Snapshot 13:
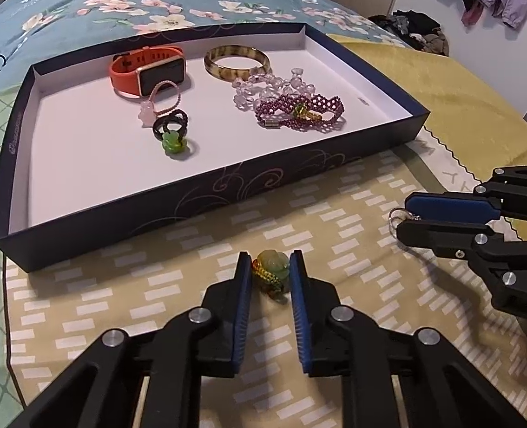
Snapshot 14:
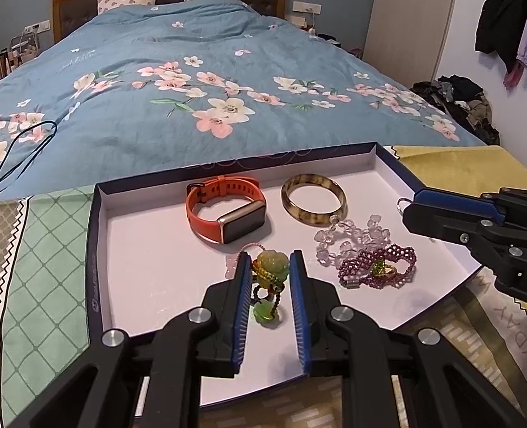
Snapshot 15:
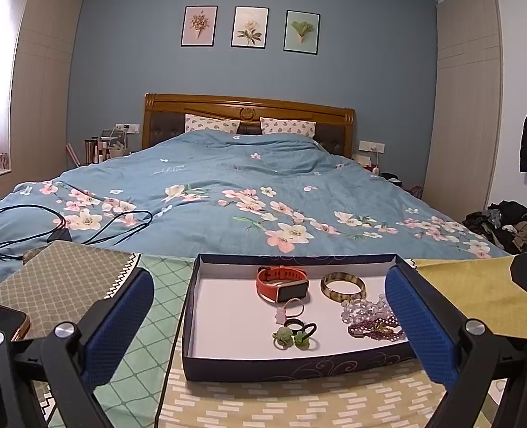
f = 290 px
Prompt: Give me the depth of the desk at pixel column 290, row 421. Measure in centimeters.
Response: 18.0

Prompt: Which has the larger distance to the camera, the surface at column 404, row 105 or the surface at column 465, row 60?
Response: surface at column 404, row 105

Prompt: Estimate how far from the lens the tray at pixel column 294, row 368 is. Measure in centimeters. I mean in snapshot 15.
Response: 21.6

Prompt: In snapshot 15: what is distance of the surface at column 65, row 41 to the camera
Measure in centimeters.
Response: 188.3

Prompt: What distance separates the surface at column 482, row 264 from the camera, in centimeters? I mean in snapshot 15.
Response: 42.5

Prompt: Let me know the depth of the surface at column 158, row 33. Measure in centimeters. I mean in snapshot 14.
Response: 104.1

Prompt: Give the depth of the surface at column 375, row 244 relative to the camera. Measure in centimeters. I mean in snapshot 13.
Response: 15.4

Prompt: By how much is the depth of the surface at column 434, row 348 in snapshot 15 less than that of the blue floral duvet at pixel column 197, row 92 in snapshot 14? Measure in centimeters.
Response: 47.8

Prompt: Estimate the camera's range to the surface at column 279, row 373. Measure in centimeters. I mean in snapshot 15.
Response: 21.7

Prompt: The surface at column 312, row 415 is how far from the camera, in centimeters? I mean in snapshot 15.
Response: 18.7

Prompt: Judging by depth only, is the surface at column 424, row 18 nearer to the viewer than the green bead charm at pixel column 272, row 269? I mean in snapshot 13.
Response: Nope.

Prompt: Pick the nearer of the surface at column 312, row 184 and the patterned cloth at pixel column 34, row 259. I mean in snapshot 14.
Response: patterned cloth at pixel column 34, row 259

